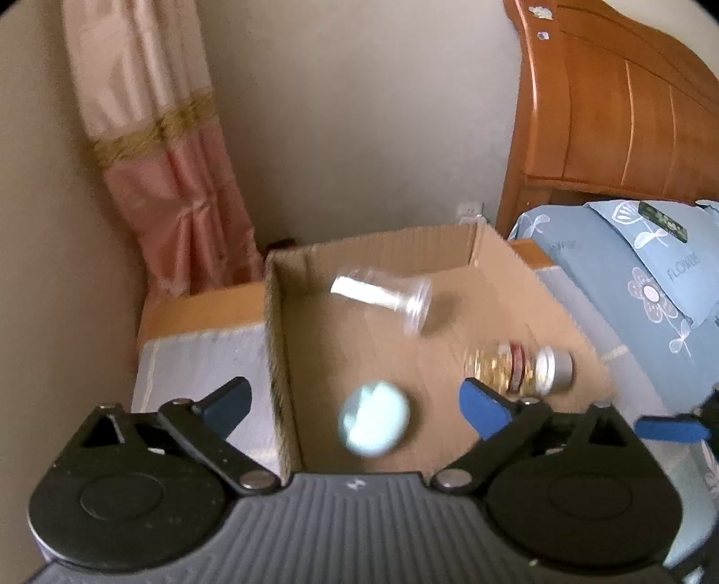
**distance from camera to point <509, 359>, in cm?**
23.7 cm

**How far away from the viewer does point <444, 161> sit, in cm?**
82.7 cm

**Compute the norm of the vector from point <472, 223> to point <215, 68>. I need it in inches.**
26.7 in

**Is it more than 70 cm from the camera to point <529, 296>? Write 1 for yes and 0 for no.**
0

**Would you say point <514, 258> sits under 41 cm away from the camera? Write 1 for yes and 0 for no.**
1

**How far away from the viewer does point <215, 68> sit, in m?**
0.583 m

